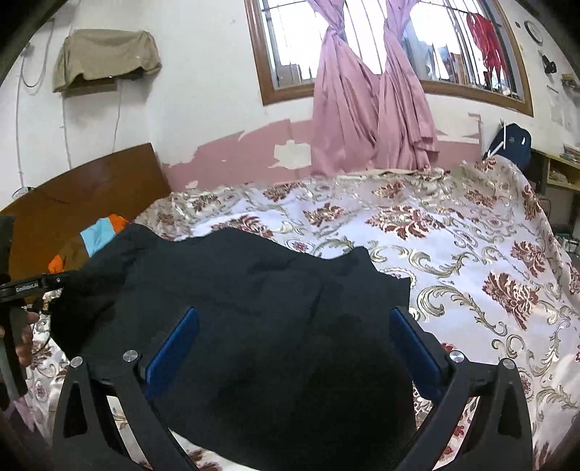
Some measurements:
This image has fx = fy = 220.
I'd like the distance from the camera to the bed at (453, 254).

14.2 in

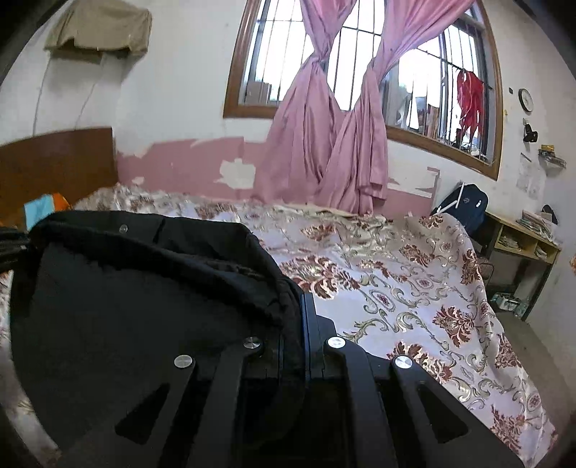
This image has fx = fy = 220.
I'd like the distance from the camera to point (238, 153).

45.2 in

